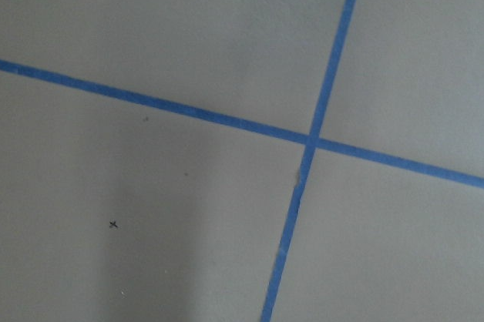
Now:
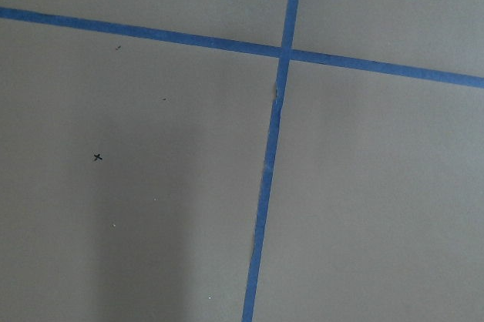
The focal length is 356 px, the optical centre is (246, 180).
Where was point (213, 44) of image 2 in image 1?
[240, 125]
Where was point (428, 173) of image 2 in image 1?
[441, 273]
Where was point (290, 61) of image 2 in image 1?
[316, 149]
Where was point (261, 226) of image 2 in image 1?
[269, 309]
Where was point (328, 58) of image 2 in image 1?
[354, 150]
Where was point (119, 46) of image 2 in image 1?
[147, 118]
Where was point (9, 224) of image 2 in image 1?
[19, 281]
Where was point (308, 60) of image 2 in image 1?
[334, 150]
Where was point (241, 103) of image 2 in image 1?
[262, 186]
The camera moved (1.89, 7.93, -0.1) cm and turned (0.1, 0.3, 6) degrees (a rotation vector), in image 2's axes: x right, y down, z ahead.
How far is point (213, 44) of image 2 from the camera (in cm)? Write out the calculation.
In image 1: (240, 125)
Lens distortion: small
Without the rotation = (240, 125) rotated by (-0.1, -0.3, -6) degrees = (232, 127)
Shift in y = 127 − 44 = 83 px
Pixels from centre = 127 − 180 = -53 px
Depth = (focal length × move down − pixels from centre × move ahead) ÷ shift = (356 × 7.93 − (-53) × (-0.1)) ÷ 83 = (2823.08 − 5.3) ÷ 83 = 2817.78 ÷ 83 = 33.9 cm
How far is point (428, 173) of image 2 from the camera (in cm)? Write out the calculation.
In image 1: (441, 273)
Lens distortion: small
Without the rotation = (441, 273) rotated by (-0.1, -0.3, -6) degrees = (447, 253)
Shift in y = 253 − 173 = 80 px
Pixels from centre = 253 − 180 = 73 px
Depth = (focal length × move down − pixels from centre × move ahead) ÷ shift = (356 × 7.93 − 73 × (-0.1)) ÷ 80 = (2823.08 − (-7.3)) ÷ 80 = 2830.38 ÷ 80 = 35.4 cm
